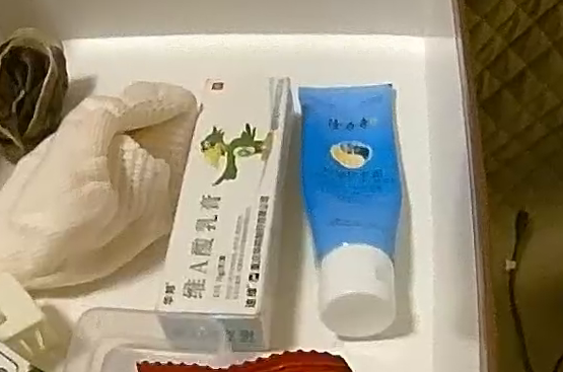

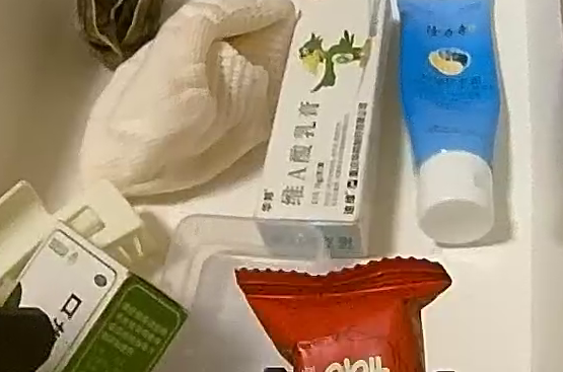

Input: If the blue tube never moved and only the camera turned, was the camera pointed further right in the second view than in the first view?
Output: no
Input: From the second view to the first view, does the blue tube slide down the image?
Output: yes
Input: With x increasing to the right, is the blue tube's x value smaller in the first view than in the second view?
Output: yes
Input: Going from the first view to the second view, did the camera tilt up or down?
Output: down
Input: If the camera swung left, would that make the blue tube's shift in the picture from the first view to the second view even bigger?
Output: yes
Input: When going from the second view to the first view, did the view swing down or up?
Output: up
